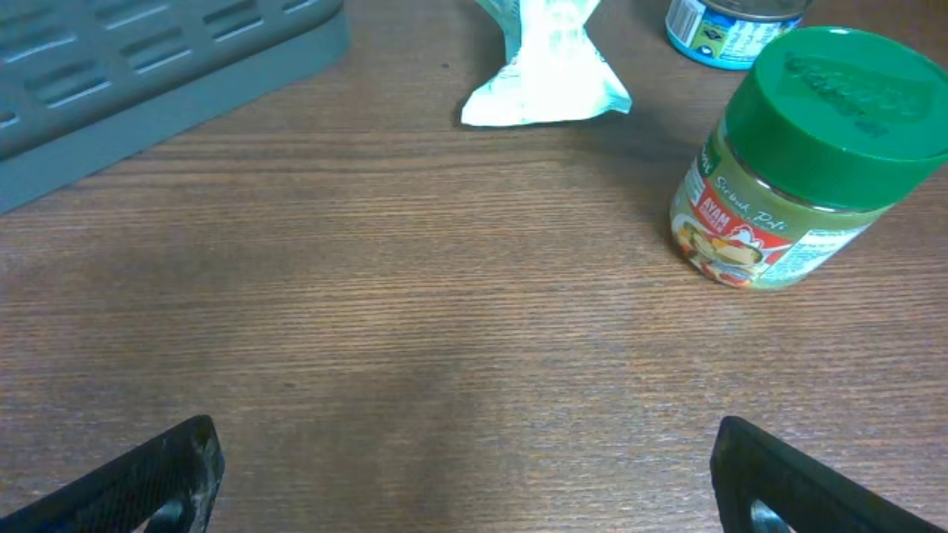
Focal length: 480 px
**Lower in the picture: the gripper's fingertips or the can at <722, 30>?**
In the picture, the gripper's fingertips appear lower than the can at <722, 30>.

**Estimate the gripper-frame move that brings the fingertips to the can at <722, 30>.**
The fingertips will meet the can at <722, 30> after a gripper-frame move of 14 centimeters right, 8 centimeters up and 23 centimeters forward.

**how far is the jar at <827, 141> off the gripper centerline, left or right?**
Relative to the jaws, the side-to-side position of the jar at <827, 141> is 11 centimeters right.

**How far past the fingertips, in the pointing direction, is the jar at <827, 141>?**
Ignoring sideways offset, the jar at <827, 141> is ahead of the fingertips along the gripper's pointing direction by 8 centimeters.

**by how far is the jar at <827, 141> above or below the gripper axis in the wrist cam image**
In the tool frame, the up-or-down offset from the tool line to the jar at <827, 141> is 5 centimeters up.

